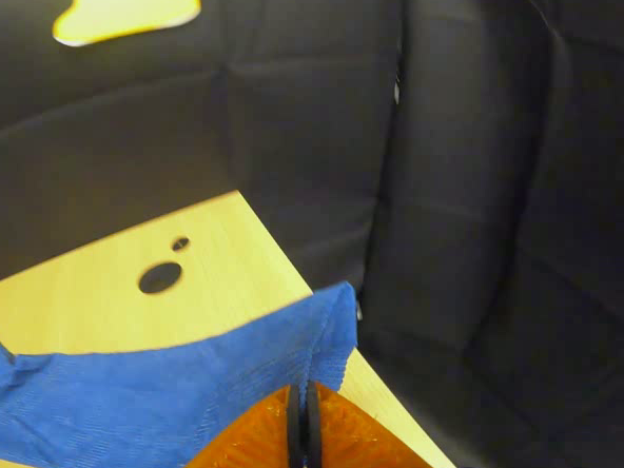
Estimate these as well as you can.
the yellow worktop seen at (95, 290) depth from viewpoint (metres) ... 0.345
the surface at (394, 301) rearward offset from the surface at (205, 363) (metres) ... 0.496
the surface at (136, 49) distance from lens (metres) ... 0.312
